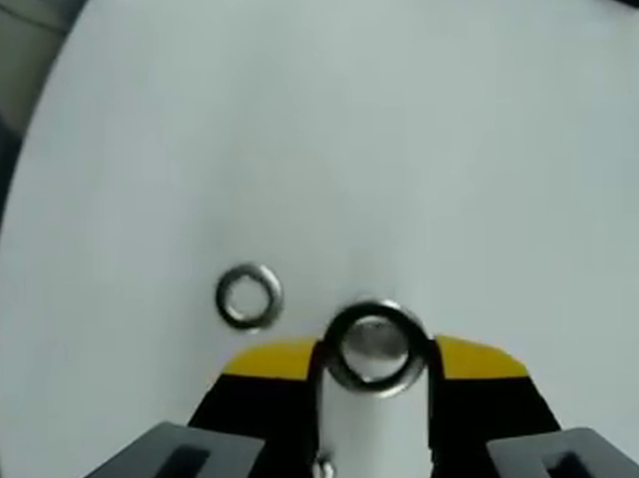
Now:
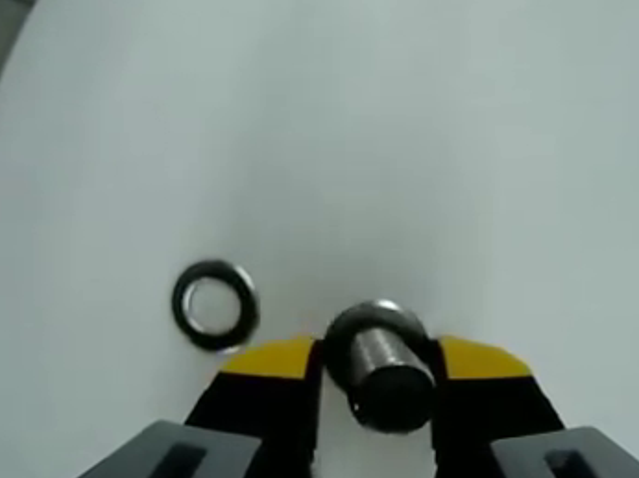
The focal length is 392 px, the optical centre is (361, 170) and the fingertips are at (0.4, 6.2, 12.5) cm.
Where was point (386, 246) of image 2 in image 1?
[377, 258]
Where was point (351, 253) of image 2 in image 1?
[350, 262]
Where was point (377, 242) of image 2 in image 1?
[370, 255]
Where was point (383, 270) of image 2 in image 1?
[374, 274]
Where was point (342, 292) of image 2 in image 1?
[345, 294]
